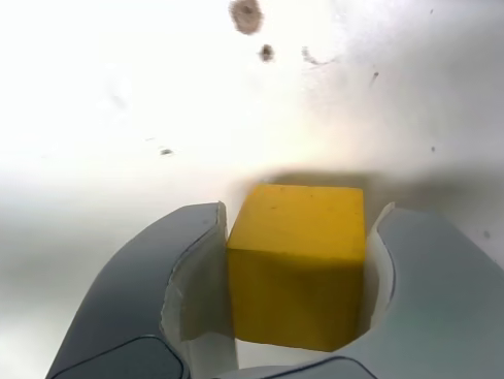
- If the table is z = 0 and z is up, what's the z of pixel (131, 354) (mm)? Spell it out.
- One hundred eighteen millimetres
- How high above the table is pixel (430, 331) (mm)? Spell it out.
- One hundred ten millimetres
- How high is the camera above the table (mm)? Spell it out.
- One hundred sixty-one millimetres
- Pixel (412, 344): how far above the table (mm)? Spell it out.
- One hundred thirteen millimetres
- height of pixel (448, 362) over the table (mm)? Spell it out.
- One hundred sixteen millimetres
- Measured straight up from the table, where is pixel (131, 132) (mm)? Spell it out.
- Zero millimetres
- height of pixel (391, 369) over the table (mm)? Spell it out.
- One hundred nineteen millimetres
